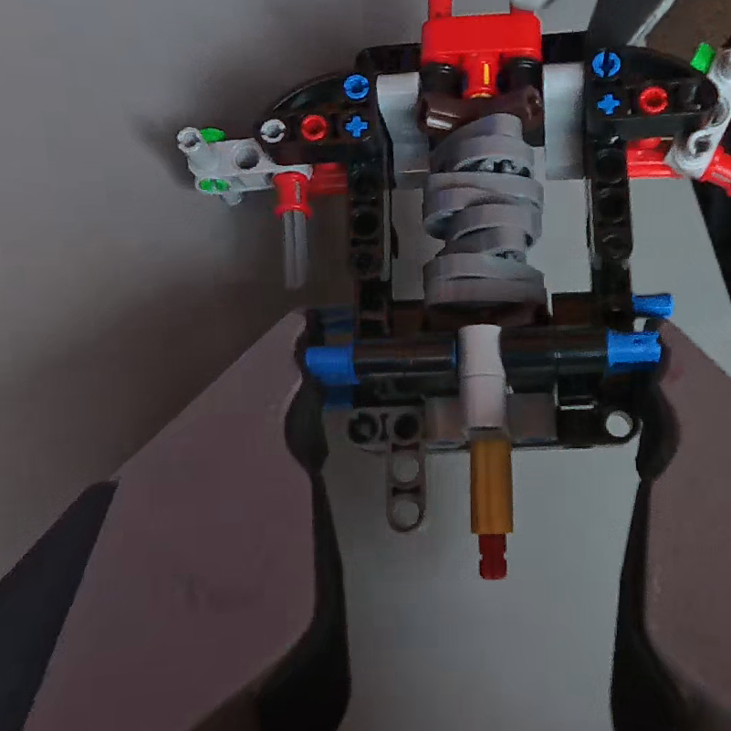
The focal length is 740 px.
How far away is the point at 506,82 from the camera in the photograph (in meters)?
0.14

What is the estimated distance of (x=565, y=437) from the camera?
0.12 meters

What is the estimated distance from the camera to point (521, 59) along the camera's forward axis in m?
0.14

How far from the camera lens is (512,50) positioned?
0.14 metres

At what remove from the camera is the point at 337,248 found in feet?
0.60

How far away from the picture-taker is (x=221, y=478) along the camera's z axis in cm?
9.5

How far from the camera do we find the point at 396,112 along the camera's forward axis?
5.77 inches

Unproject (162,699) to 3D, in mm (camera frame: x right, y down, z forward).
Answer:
(-17, 30, 70)

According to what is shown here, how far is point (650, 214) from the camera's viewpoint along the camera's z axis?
9.98 inches

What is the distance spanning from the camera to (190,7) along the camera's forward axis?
18.1 centimetres
